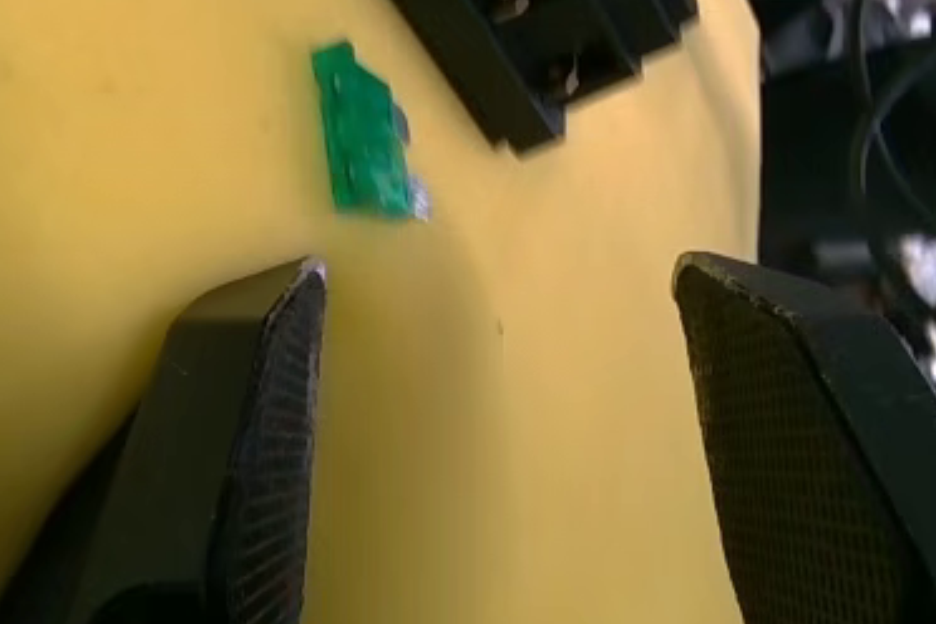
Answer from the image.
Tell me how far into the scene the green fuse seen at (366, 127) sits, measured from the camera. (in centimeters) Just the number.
12
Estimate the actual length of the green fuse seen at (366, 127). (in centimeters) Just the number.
2
